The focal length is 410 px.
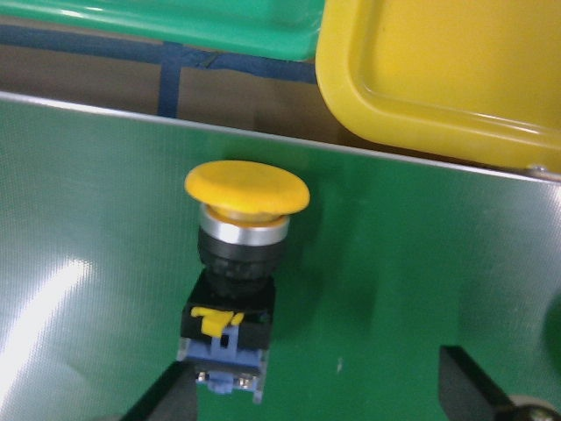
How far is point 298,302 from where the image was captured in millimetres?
156

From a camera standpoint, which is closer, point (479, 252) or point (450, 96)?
point (479, 252)

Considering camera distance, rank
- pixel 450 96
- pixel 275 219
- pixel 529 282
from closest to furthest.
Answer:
pixel 275 219, pixel 529 282, pixel 450 96

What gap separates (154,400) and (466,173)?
0.13 m

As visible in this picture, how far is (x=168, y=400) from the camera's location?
11.8 cm

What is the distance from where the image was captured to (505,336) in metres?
0.16

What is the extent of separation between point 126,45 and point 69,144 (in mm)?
85

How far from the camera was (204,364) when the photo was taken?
133mm

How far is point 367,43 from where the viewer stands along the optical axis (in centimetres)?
20.2

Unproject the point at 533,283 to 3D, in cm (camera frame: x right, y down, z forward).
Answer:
(9.5, 2.8, 15.4)

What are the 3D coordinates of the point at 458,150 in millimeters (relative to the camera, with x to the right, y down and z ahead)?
(80, -27, 185)

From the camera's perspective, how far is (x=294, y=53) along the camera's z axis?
7.20 inches

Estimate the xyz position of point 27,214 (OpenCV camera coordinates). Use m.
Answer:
(-0.094, 0.001, 0.150)

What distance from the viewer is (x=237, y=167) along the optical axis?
14.0cm

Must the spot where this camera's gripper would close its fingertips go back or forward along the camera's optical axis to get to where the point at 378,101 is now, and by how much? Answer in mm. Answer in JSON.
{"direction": "forward", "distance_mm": 33}

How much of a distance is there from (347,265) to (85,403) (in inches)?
4.66

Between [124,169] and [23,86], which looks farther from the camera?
[23,86]

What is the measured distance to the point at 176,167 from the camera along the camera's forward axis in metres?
0.15

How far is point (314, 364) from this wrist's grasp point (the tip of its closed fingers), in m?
0.003

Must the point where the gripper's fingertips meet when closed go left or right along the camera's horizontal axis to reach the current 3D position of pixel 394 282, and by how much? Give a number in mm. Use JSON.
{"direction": "right", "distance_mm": 30}

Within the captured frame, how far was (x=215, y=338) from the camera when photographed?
0.13 metres

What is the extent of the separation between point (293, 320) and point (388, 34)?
0.15 metres

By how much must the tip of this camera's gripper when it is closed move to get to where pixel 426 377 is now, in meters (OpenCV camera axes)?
(0.045, 0.008, 0.001)

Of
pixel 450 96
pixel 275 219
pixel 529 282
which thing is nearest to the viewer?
pixel 275 219

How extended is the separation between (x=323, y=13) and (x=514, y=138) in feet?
0.34

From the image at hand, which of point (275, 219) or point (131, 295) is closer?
point (275, 219)

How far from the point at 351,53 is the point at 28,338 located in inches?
6.98
